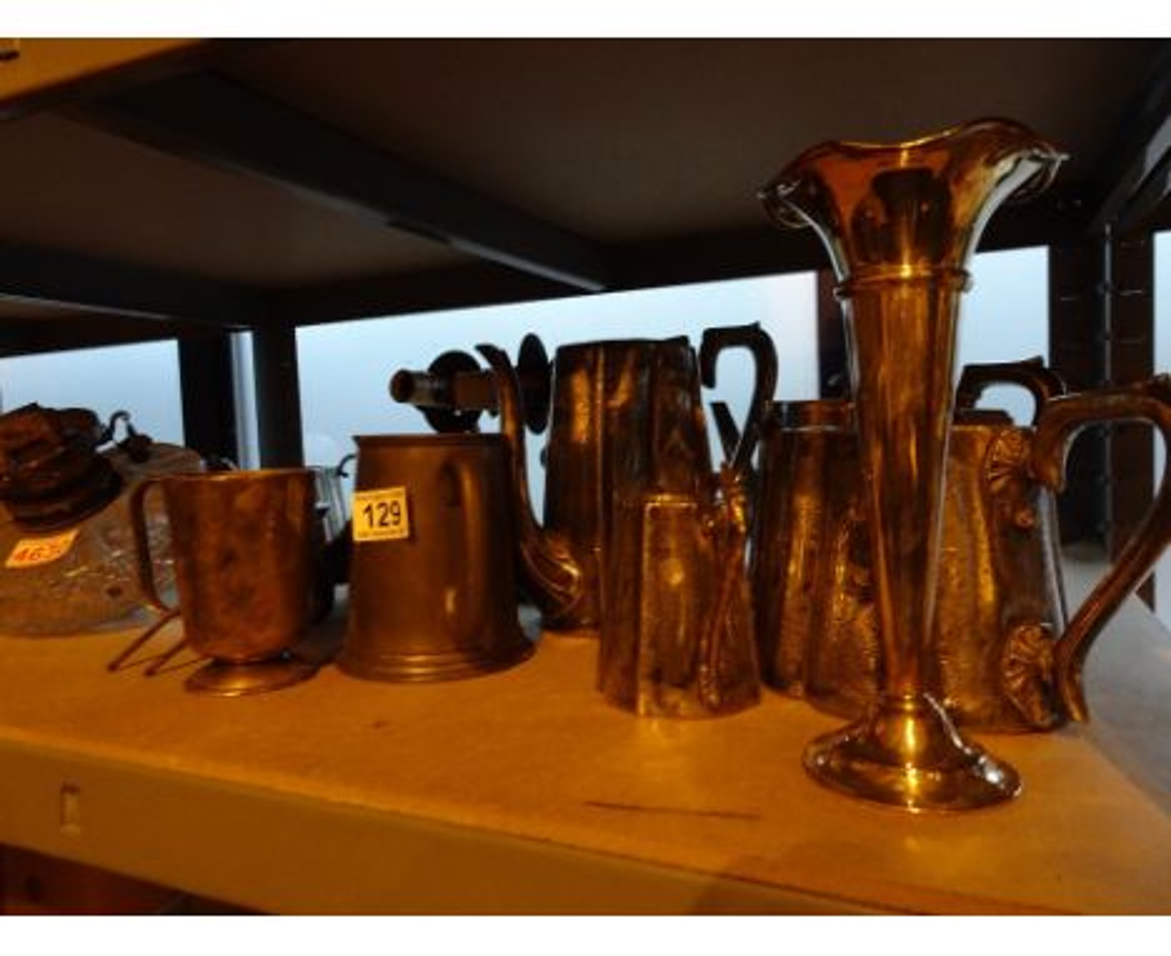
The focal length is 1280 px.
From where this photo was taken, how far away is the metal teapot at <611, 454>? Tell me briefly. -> The metal teapot at <611, 454> sits about 71.3 cm away.
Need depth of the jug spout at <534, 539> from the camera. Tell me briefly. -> It's about 69.7 cm away.
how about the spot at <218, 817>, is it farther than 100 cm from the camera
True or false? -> false
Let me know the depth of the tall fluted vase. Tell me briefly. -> 46.1 cm, roughly.
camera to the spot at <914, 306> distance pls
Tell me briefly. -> Maybe 45.3 cm.
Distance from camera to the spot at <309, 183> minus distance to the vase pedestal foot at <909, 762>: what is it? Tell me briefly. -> By about 23.1 cm.
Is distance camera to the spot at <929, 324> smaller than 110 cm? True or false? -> true
